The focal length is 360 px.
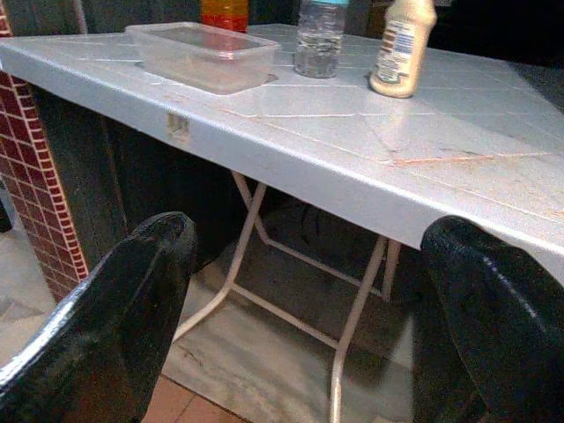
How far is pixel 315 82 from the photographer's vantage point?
1.515ft

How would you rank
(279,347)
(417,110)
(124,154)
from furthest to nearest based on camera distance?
1. (279,347)
2. (124,154)
3. (417,110)

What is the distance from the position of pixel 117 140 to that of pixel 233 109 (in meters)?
0.467

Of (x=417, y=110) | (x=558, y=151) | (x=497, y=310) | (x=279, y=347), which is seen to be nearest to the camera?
(x=497, y=310)

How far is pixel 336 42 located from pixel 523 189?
0.307 meters

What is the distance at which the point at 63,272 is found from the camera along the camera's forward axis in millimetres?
813

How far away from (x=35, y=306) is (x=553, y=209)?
1165 millimetres

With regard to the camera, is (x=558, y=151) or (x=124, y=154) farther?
(x=124, y=154)

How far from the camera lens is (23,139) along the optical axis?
0.609 m

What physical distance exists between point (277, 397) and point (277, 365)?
0.244 ft

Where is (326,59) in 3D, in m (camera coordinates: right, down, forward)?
(0.058, -0.195, 0.473)

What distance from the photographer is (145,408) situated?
7.2cm

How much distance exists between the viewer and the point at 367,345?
0.933m

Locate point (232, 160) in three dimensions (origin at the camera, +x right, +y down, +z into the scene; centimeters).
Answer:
(-4.6, -4.1, 32.3)

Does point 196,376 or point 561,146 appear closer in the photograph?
point 561,146

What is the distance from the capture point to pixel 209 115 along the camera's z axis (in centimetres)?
33.4

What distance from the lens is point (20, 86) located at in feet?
1.827

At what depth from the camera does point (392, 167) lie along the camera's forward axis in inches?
10.69

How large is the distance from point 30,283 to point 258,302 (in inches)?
27.58

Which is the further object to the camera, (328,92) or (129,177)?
(129,177)

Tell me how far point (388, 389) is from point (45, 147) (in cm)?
88.8

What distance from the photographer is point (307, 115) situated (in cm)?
35.5

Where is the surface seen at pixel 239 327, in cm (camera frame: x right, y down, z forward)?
(-11.6, 32.5, 95.1)
